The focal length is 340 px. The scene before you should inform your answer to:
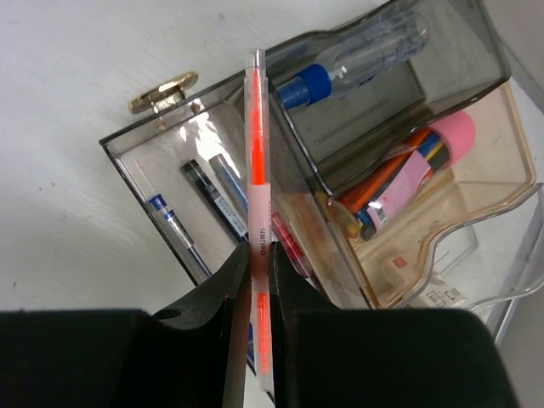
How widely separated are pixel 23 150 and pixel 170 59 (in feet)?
0.320

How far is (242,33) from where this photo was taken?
0.221 meters

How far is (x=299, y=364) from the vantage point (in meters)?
0.030

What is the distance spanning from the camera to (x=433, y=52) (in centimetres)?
24.4

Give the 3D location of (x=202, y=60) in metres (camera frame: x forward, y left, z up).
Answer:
(0.213, 0.045, 0.093)

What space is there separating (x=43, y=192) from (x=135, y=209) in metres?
0.049

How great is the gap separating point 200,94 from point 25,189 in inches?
4.50

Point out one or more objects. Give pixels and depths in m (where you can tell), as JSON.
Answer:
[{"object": "clear organizer", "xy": [459, 51]}, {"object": "orange pen", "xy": [257, 161], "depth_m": 0.127}, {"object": "box", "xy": [476, 42], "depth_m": 0.218}]

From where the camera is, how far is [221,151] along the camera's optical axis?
21.8cm

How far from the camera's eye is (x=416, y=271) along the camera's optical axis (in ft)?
0.708

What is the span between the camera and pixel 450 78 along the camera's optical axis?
244 mm

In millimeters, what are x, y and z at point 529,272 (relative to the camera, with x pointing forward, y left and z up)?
(360, -278, -71)

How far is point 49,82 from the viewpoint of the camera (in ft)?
0.598

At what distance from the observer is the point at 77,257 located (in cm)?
19.3

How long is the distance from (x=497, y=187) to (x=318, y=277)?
155 millimetres

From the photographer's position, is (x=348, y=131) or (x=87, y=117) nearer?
(x=87, y=117)

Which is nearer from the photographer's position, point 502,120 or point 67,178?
point 67,178

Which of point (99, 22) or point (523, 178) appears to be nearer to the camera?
point (99, 22)
